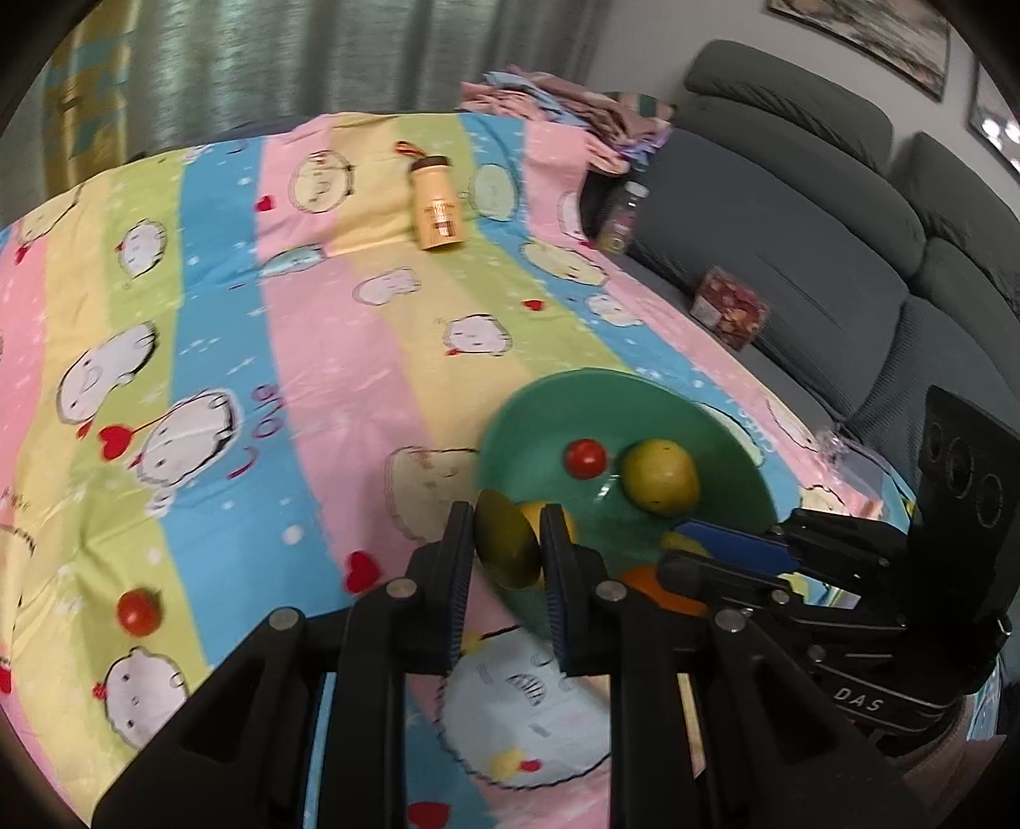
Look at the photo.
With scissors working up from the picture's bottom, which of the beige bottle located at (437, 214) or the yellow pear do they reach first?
The yellow pear.
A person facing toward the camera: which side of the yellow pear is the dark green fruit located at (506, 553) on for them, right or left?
Right.
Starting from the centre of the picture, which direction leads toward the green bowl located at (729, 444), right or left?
Right.
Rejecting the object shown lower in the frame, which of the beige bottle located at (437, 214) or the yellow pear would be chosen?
The beige bottle.
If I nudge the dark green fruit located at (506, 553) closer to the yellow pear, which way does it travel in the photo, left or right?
Right.
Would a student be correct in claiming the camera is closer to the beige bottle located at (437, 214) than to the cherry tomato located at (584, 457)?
No.
